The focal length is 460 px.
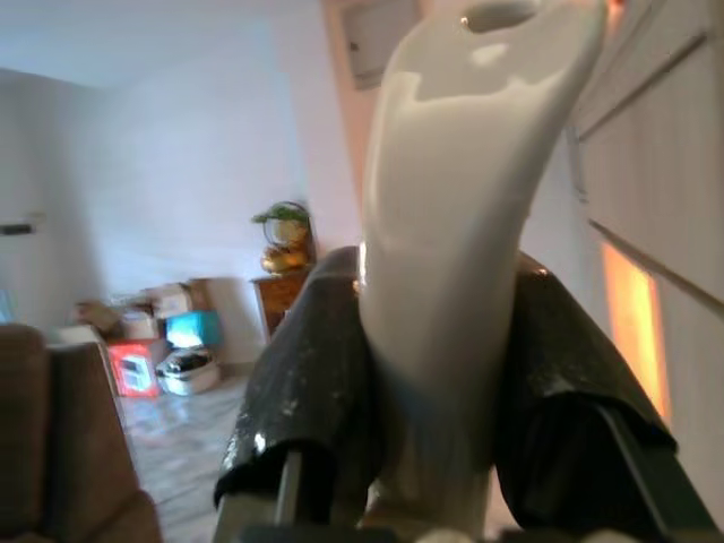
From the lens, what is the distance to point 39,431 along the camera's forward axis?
2.752 ft

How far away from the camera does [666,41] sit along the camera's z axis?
0.831m

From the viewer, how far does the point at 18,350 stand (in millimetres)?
845

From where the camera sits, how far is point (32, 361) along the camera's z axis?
85.7cm

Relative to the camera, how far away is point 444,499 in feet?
0.229

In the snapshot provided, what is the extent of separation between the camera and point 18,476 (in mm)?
803
